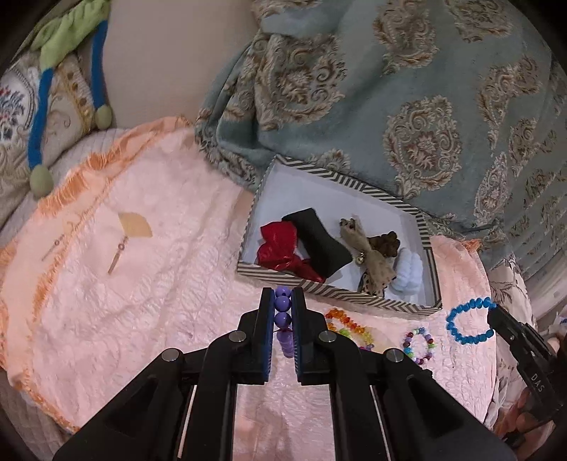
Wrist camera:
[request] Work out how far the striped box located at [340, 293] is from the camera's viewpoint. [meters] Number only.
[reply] 0.257
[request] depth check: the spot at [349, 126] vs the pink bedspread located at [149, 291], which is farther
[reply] spot at [349, 126]
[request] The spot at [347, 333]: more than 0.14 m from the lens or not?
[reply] Yes
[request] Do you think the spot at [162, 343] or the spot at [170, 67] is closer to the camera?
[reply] spot at [162, 343]
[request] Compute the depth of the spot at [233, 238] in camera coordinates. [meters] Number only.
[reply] 0.288
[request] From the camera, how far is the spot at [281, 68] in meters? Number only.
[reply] 0.302
